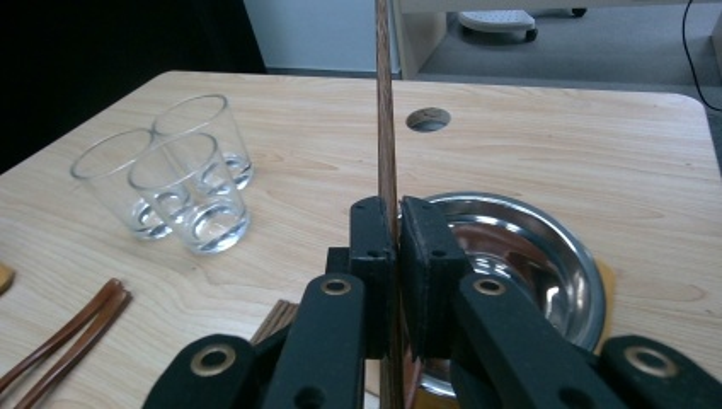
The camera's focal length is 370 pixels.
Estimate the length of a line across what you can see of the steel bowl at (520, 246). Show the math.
Physical size ≈ 11.2 cm
Opposite edges: (446, 194), (603, 311)
Size in pixels = √((603 − 446)² + (311 − 194)²) = 196 px
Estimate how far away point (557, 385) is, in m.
0.048
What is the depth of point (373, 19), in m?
1.522
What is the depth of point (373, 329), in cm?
7.8
